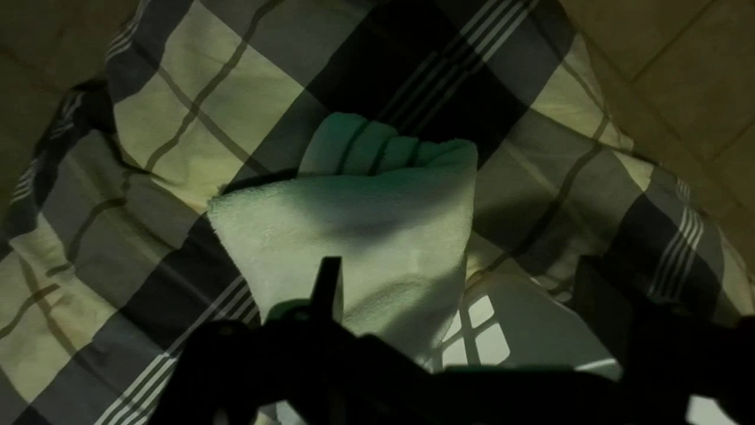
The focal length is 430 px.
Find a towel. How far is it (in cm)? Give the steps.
Location: (373, 205)
Opposite edges: (212, 199), (465, 257)
Size in the image = sqrt((465 - 212)**2 + (257 - 199)**2) = 260 px
Real size ~ 20.3 cm
Depth = focal length * real size / size in the image = 430 * 20.3 / 260 = 33.6 cm
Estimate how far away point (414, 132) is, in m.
0.37
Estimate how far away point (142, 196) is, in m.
0.40
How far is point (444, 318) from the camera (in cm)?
36.4
